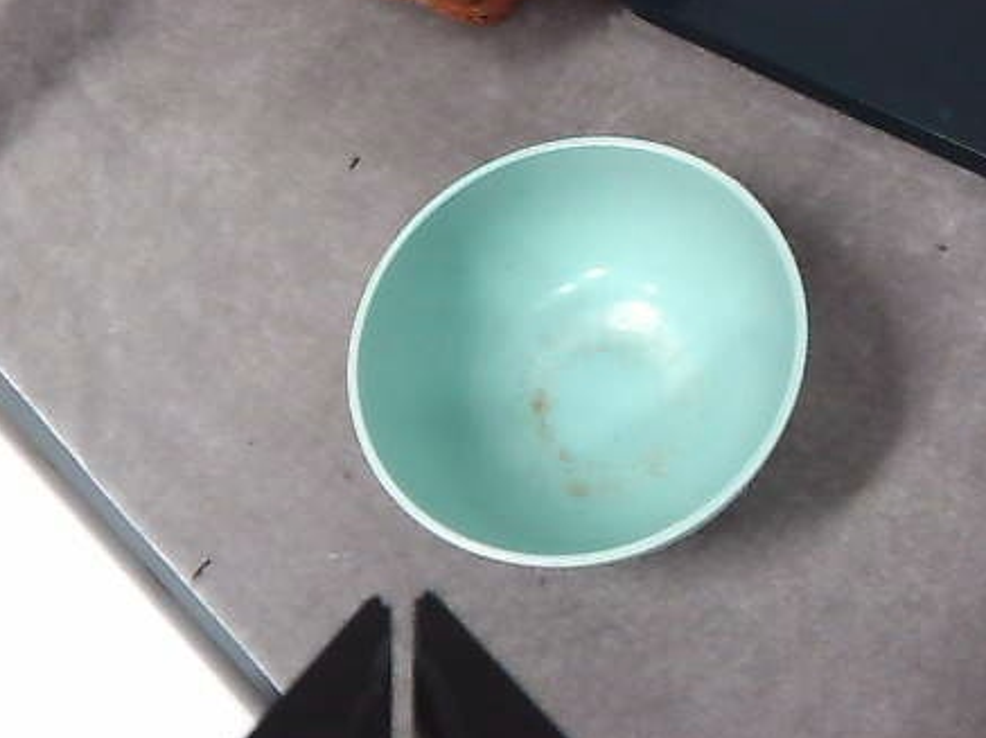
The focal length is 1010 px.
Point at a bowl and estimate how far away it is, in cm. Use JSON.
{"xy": [576, 344], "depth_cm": 31.9}
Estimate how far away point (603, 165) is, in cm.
28.4
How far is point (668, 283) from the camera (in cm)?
30.4
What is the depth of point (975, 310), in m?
0.28
